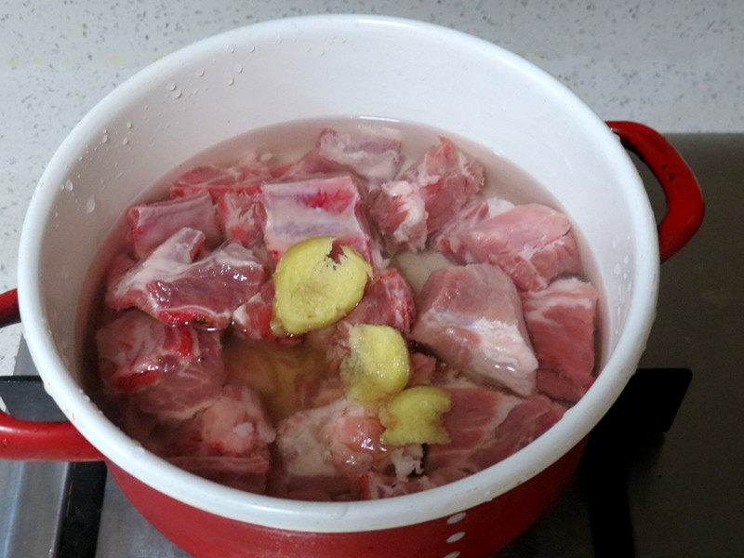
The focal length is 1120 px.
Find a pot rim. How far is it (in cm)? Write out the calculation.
Location: (335, 511)
Edges: (28, 335), (651, 316)
Size in the image = √((651 - 28)² + (335 - 316)²) = 623 px
Physical size ≈ 19.9 cm
Depth = focal length × physical size / size in the image = 1120 × 19.9 / 623 = 35.8 cm
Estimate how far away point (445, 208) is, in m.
0.498
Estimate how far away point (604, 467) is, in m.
0.441
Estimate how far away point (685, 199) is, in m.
0.415
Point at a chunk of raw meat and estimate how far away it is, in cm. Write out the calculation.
Location: (190, 282)
Edges: (106, 293), (264, 274)
Size in the image = √((264 - 106)² + (293 - 274)²) = 159 px
Physical size ≈ 6.5 cm
Depth = focal length × physical size / size in the image = 1120 × 6.5 / 159 = 45.8 cm
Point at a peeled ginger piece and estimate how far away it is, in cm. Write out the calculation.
Location: (317, 284)
Edges: (276, 319), (355, 250)
Size in the image = √((355 - 276)² + (319 - 250)²) = 105 px
Physical size ≈ 4.2 cm
Depth = focal length × physical size / size in the image = 1120 × 4.2 / 105 = 44.8 cm
